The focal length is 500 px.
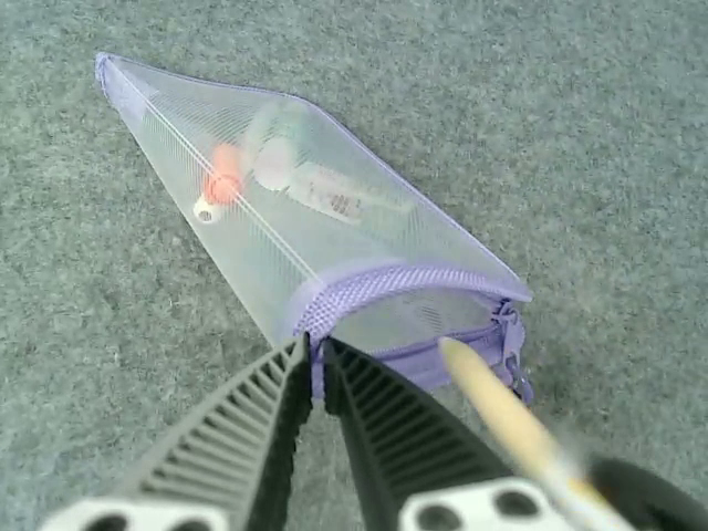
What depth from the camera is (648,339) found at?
36.5 cm

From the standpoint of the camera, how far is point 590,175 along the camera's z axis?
375 millimetres

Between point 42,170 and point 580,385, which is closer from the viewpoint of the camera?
point 42,170

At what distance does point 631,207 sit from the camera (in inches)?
14.98

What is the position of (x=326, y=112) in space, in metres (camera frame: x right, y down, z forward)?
(-0.016, -0.101, 0.327)

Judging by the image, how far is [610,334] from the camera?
0.357 m

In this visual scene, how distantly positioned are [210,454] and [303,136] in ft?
0.733

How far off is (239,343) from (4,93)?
0.190 m

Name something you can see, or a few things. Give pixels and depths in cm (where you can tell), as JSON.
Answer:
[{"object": "pouch", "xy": [278, 237]}, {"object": "grey table", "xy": [586, 133], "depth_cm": 38.1}]

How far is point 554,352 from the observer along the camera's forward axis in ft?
1.126

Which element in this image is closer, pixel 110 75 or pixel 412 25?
pixel 110 75

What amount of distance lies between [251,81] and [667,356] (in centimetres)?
35.1

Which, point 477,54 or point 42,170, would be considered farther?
point 477,54

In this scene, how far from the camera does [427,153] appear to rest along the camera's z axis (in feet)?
1.122

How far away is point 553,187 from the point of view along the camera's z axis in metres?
0.365

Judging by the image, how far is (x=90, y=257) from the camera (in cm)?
27.5

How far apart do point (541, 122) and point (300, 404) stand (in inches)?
12.93

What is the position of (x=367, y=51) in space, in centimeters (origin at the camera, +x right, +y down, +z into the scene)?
(1.1, -14.7, 34.2)
